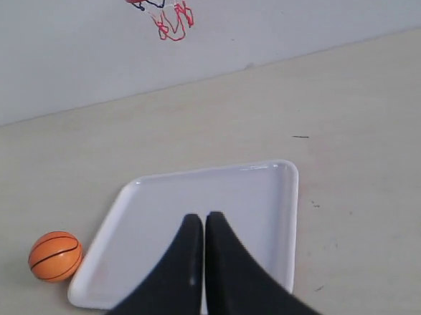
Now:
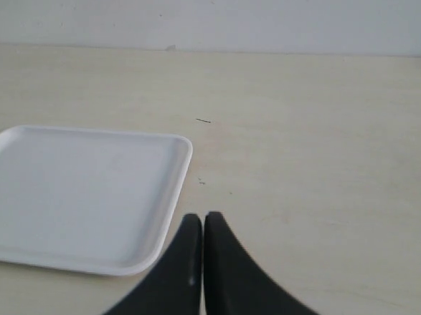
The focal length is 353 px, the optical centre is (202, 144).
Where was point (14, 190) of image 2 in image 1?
[147, 241]
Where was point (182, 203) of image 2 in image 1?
[301, 233]
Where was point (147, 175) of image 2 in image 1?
[258, 207]
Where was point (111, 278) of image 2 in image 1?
out of view
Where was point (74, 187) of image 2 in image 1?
hidden
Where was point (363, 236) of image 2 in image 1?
out of view
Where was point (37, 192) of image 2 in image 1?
[166, 241]
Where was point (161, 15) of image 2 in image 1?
[232, 38]
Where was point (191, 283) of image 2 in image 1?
on the gripper
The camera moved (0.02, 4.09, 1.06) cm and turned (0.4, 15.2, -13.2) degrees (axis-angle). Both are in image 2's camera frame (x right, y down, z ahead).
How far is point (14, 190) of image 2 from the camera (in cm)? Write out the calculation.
Match in image 1: (147, 241)
Lens distortion: small
Corrected for the turn = (147, 241) rotated by (-0.4, -15.2, 13.2) degrees = (21, 225)
Shift in y = 225 − 190 = 35 px
Pixels from centre = 225 − 144 = 81 px
Depth = (focal length × move down − pixels from centre × move ahead) ÷ shift = (353 × 4.09 − 81 × 1.06) ÷ 35 = (1443.77 − 85.86) ÷ 35 = 1357.91 ÷ 35 = 38.8 cm
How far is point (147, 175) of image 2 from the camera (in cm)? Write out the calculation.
Match in image 1: (258, 207)
Lens distortion: small
Corrected for the turn = (258, 207) rotated by (-0.4, -15.2, 13.2) degrees = (148, 210)
Shift in y = 210 − 175 = 35 px
Pixels from centre = 210 − 144 = 66 px
Depth = (focal length × move down − pixels from centre × move ahead) ÷ shift = (353 × 4.09 − 66 × 1.06) ÷ 35 = (1443.77 − 69.96) ÷ 35 = 1373.81 ÷ 35 = 39.3 cm
